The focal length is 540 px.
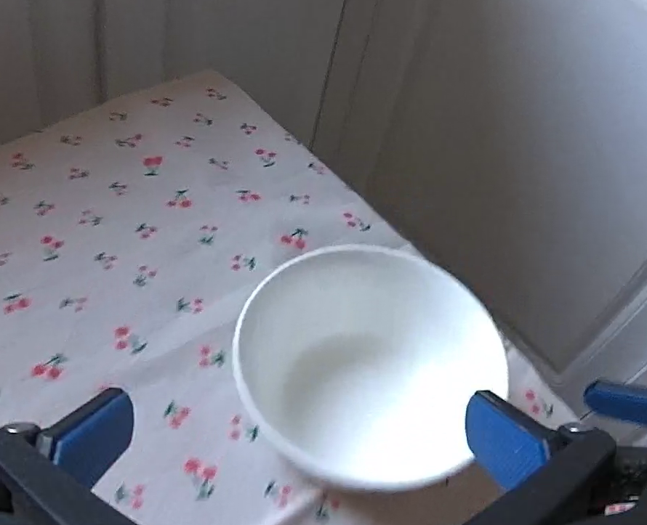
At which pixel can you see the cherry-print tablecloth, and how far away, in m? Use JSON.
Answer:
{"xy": [15, 287], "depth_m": 0.253}

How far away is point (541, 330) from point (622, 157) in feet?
0.96

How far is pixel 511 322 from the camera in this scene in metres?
0.78

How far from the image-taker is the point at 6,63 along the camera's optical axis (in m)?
0.46

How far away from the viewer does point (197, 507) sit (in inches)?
8.12

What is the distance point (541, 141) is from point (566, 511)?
615 millimetres

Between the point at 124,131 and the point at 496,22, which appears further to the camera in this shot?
the point at 496,22

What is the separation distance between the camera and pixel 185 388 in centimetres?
24.0

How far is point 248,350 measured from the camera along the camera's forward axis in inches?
8.28

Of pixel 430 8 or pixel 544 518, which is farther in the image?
pixel 430 8

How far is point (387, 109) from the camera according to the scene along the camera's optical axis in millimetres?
778

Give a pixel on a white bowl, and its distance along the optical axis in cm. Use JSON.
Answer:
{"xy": [366, 360], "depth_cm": 26.7}

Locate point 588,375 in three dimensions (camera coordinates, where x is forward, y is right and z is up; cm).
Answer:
(69.4, 37.9, -15.9)

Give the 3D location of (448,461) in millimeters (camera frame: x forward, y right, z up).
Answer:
(191, 48, -75)

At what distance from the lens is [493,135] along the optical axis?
0.66 metres

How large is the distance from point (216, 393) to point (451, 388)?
108 millimetres

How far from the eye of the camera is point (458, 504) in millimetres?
226

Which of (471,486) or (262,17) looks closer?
(471,486)

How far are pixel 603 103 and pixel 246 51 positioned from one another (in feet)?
1.49
